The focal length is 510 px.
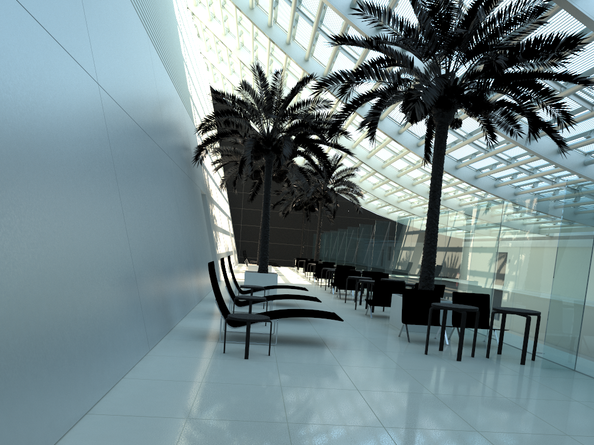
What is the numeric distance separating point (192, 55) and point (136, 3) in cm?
1593

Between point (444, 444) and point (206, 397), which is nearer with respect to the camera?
point (444, 444)

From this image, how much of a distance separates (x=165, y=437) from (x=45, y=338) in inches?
43.3

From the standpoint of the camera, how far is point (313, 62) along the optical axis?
73.2 feet

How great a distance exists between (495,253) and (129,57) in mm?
7397

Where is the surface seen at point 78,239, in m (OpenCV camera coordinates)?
(-1.95, 0.16, 4.64)

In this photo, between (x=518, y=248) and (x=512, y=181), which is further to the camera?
(x=512, y=181)

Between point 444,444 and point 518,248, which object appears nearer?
point 444,444

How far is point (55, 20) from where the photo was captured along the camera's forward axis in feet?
17.5

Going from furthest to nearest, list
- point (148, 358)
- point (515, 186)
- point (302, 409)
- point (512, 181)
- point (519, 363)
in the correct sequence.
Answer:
point (515, 186)
point (512, 181)
point (519, 363)
point (148, 358)
point (302, 409)

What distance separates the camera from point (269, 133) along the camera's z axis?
1590cm

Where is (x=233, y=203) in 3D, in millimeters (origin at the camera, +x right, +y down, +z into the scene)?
(-4927, -1353, 40491)

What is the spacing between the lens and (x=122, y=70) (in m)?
8.20

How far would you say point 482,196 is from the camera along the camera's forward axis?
25.9 meters

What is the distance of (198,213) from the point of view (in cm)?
1565

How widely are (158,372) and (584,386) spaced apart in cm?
518

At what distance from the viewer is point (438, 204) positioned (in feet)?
34.5

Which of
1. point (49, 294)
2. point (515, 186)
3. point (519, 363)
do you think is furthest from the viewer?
point (515, 186)

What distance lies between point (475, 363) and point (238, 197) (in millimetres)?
34342

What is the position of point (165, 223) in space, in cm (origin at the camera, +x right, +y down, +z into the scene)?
(-238, 4, 947)

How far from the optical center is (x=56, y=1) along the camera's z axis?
5510 mm

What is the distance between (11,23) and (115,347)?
286 centimetres

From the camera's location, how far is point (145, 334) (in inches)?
251
